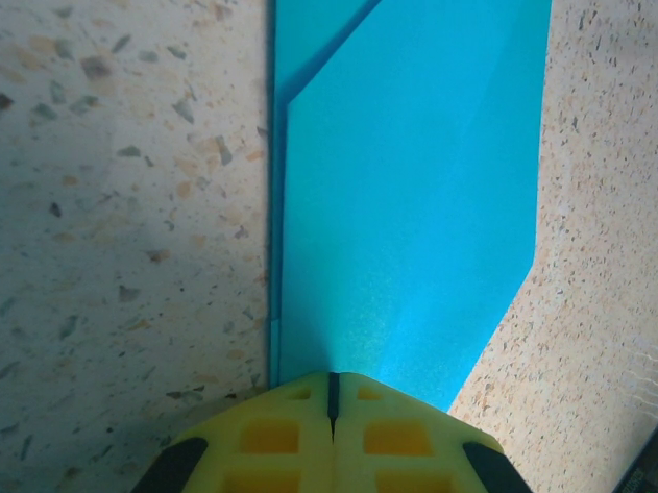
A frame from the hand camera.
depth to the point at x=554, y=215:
14.8 cm
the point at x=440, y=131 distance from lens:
10.0 cm
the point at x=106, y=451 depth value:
6.7 cm
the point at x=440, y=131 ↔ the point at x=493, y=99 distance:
2.4 cm
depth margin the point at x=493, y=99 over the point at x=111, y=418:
4.5 cm
